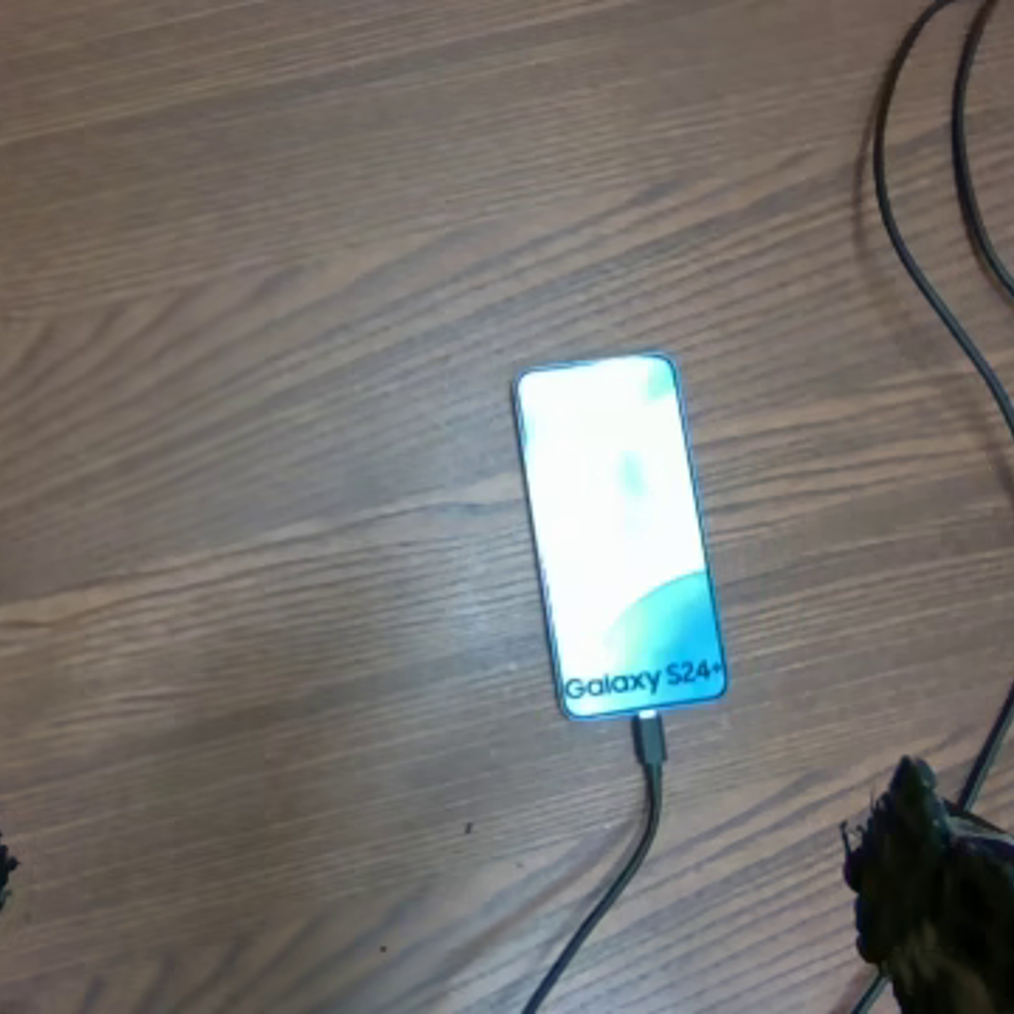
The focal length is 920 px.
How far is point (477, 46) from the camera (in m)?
0.443
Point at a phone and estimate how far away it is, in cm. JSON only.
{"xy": [604, 423], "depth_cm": 41.3}
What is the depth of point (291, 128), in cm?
43.2
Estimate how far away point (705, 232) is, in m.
0.437
